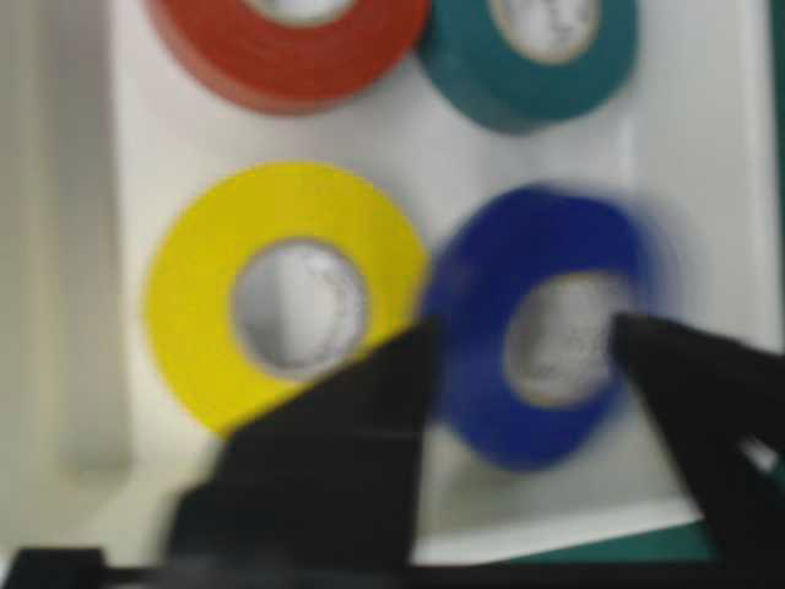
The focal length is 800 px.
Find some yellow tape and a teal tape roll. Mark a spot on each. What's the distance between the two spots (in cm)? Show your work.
Yellow tape: at (276, 203), depth ~ 20.1 cm
Teal tape roll: at (524, 64), depth ~ 22.8 cm
Gap in the image plane ~ 8.0 cm
Depth gap = 22.8 - 20.1 = 2.7 cm
Straight-line distance = sqrt(gap in the image plane**2 + depth gap**2) = sqrt(8.0**2 + 2.7**2) = 8.4 cm
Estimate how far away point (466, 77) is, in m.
0.223
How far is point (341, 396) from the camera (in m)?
0.106
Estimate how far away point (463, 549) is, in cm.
19.5
